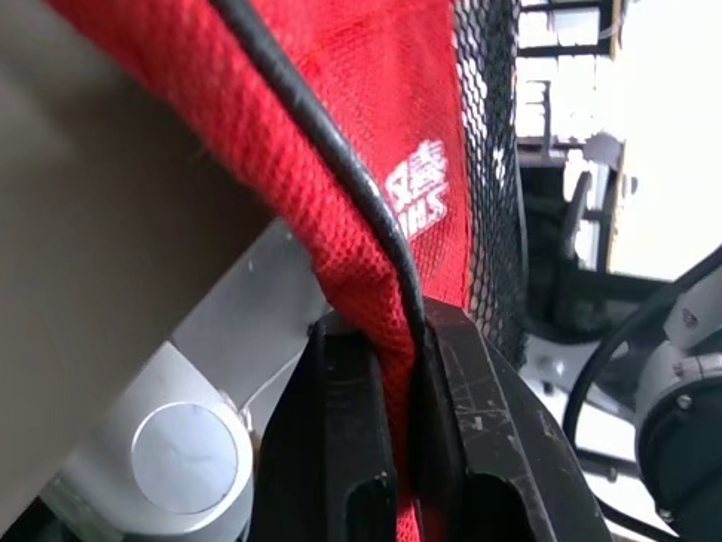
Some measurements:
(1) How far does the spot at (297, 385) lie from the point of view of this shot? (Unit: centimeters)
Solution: approx. 7.0cm
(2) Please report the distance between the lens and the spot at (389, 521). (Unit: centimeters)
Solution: approx. 6.4cm
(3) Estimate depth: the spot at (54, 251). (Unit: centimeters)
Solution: approx. 9.4cm
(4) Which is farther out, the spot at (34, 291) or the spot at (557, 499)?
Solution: the spot at (34, 291)
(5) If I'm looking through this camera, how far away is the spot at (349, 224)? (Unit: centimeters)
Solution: approx. 6.6cm
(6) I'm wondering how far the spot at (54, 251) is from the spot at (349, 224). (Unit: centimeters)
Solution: approx. 5.7cm
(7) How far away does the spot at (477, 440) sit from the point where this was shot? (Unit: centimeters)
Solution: approx. 6.4cm
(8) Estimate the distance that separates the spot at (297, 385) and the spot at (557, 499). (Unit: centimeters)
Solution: approx. 3.1cm
